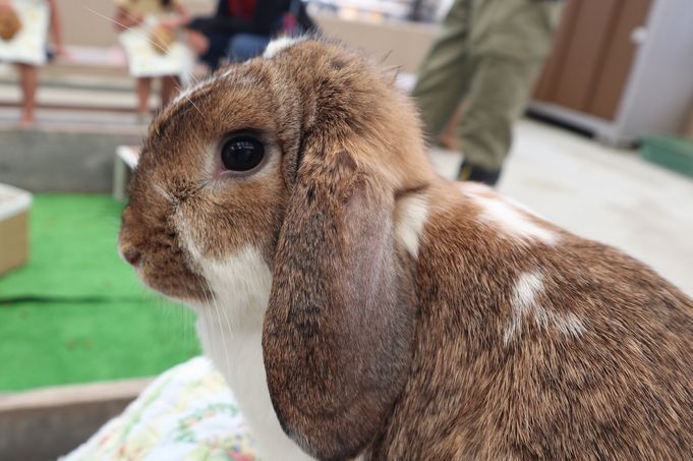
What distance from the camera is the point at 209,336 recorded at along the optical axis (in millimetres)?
834

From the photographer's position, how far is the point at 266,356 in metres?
0.66

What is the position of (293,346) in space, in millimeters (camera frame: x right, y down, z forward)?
(-59, 129, 648)

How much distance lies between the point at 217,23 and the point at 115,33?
6.26 ft

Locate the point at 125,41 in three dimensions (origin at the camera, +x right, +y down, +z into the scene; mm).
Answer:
(-1160, -994, 3061)

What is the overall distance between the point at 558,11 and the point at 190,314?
6.28 feet

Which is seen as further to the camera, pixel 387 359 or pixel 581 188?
pixel 581 188

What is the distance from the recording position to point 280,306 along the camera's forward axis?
2.13 feet

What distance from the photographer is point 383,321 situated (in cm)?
65

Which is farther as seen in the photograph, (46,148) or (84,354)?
(46,148)

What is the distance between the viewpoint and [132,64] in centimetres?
301

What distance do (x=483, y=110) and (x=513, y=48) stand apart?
0.26m

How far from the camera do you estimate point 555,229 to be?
809 millimetres

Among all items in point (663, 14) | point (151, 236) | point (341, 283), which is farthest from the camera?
point (663, 14)

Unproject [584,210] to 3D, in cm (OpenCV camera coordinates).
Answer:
(147, -13, 360)

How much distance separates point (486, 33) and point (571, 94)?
468cm

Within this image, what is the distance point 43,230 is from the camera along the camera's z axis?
2.47 metres

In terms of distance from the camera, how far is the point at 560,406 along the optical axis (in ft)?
2.10

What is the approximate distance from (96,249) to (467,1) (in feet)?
6.25

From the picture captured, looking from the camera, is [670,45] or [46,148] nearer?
[46,148]

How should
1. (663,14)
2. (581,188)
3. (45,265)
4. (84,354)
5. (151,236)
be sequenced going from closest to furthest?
(151,236), (84,354), (45,265), (581,188), (663,14)

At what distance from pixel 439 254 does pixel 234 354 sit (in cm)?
32

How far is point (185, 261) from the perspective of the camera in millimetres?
734
